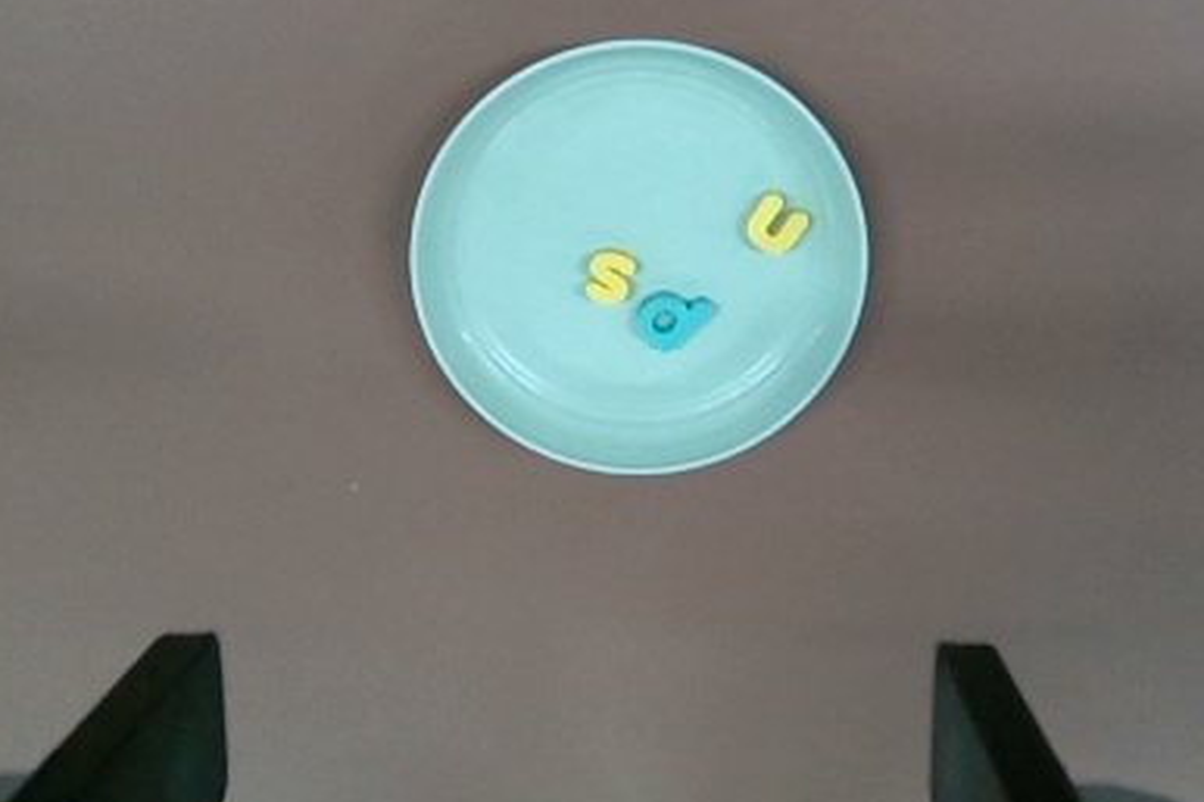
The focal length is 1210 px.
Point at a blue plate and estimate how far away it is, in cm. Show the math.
Position in the image: (644, 148)
Edges: (413, 257), (865, 257)
Size in the image = 865 - 413 = 452 px
Actual size: about 19.6 cm
Depth = focal length * actual size / size in the image = 1210 * 19.6 / 452 = 52.5 cm
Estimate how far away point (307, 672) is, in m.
0.609
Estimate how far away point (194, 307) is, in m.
0.551
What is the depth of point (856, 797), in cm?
63.5
